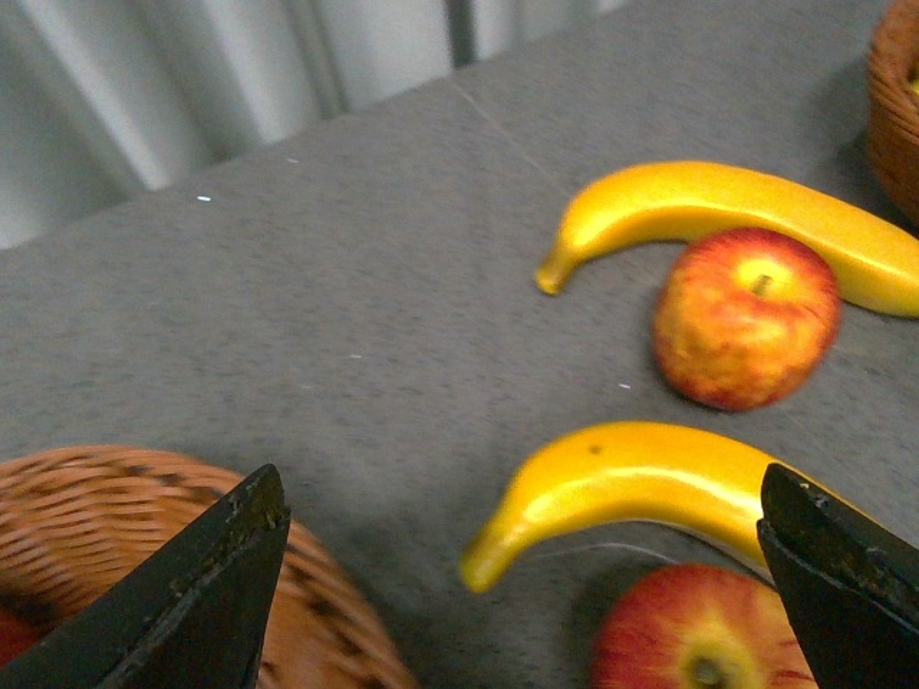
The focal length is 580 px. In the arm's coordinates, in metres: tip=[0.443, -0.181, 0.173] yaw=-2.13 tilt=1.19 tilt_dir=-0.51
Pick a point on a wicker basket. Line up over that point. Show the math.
Wicker basket: pixel (84, 510)
Going straight down, the gripper lands at: (518, 644)
Gap right in the picture ≈ -0.150 m
Gap up in the picture ≈ 0.032 m
Picture right, in the arm's axes = (cos(yaw), sin(yaw)) = (cos(-2.13), sin(-2.13)) = (-0.531, -0.848)
Picture up, in the arm's axes = (-sin(yaw), cos(yaw)) = (0.848, -0.531)
Move = gap right × picture right + gap up × picture up = -0.150 × (-0.531, -0.848) + 0.032 × (0.848, -0.531) = (0.107, 0.110) m
Target = tip + move = (0.443, -0.181) + (0.107, 0.110) = (0.550, -0.071) m
Length of the move = √(0.107² + 0.110²) = 0.153 m
Already lined up (within 0.02 m)? 0.153 ≥ 0.02, so no
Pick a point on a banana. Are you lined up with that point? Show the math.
Banana: pixel (678, 200)
Going straight down, the gripper lands at: (518, 644)
Gap right in the picture ≈ 0.093 m
Gap up in the picture ≈ 0.196 m
Picture right, in the arm's axes = (cos(yaw), sin(yaw)) = (cos(-2.13), sin(-2.13)) = (-0.531, -0.848)
Picture up, in the arm's axes = (-sin(yaw), cos(yaw)) = (0.848, -0.531)
Move = gap right × picture right + gap up × picture up = 0.093 × (-0.531, -0.848) + 0.196 × (0.848, -0.531) = (0.117, -0.183) m
Target = tip + move = (0.443, -0.181) + (0.117, -0.183) = (0.560, -0.364) m
Length of the move = √(0.117² + (-0.183)²) = 0.217 m
Lined up (within 0.02 m)? 0.217 ≥ 0.02, so no
